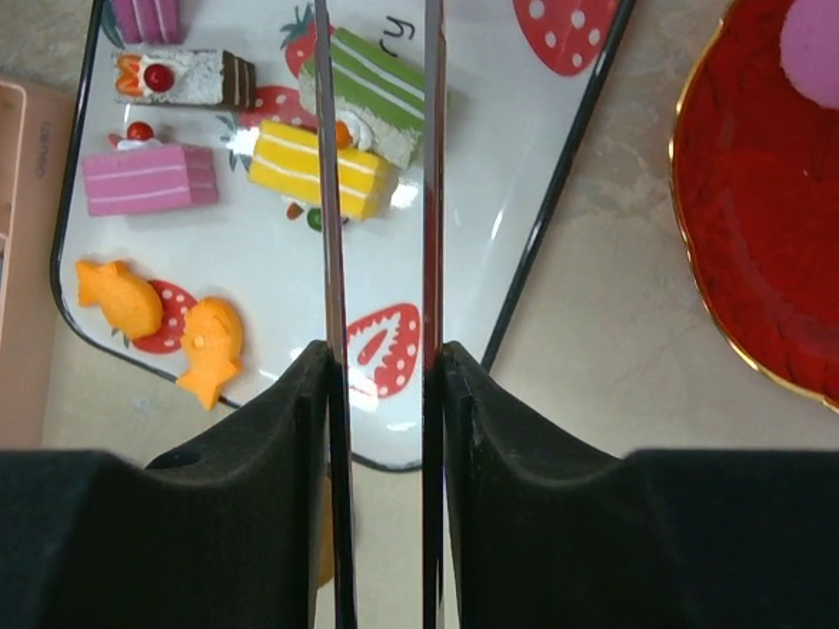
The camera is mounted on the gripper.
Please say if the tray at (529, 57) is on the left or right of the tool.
My answer: right.

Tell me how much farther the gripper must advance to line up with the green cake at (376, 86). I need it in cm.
Around 15.2 centimetres forward.

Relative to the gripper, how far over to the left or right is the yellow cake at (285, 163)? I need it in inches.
Around 2.0 inches left.

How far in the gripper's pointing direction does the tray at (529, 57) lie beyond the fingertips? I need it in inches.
Approx. 6.9 inches.

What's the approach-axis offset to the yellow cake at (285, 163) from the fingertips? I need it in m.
0.144 metres along the approach axis.

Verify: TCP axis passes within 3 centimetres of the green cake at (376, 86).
Yes

